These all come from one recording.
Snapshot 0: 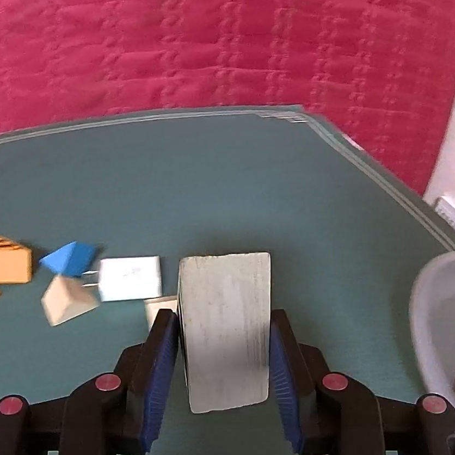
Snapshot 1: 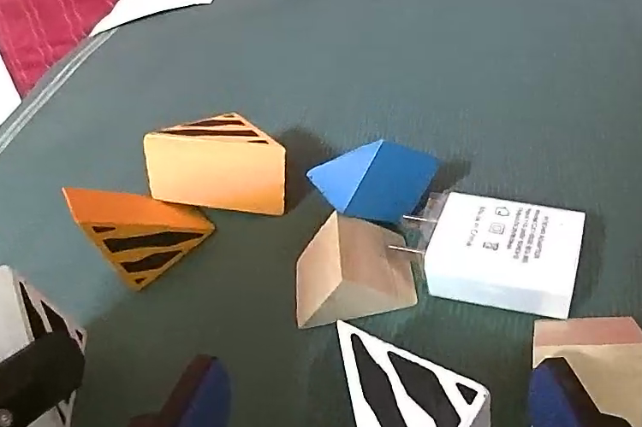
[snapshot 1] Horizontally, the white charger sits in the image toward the right.
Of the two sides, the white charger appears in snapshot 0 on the left.
